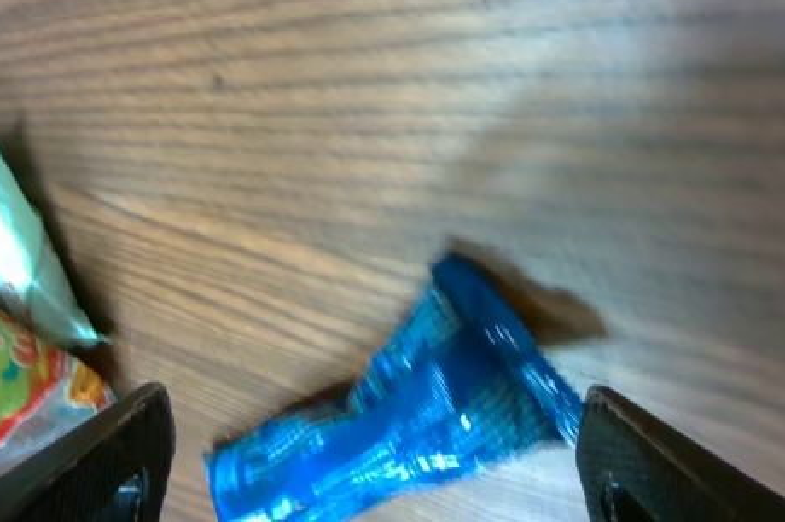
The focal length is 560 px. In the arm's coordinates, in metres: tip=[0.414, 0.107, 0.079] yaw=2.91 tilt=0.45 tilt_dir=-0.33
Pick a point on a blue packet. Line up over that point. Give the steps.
Blue packet: at (458, 400)
Where the gripper would land: (499, 231)
Offset right in the picture ≈ 0.000 m
Offset up in the picture ≈ -0.040 m
Picture right, in the arm's axes = (cos(yaw), sin(yaw)) = (cos(2.91), sin(2.91)) = (-0.973, 0.230)
Picture up, in the arm's axes = (-sin(yaw), cos(yaw)) = (-0.230, -0.973)
Move = offset right × picture right + offset up × picture up = 0.000 × (-0.973, 0.230) + (-0.040) × (-0.230, -0.973) = (0.009, 0.039) m
New position = tip + move = (0.414, 0.107) + (0.009, 0.039) = (0.423, 0.146) m
Length of the move = √(0.009² + 0.039²) = 0.040 m
Lined up before moving (within 0.02 m)? 0.040 ≥ 0.02, so no
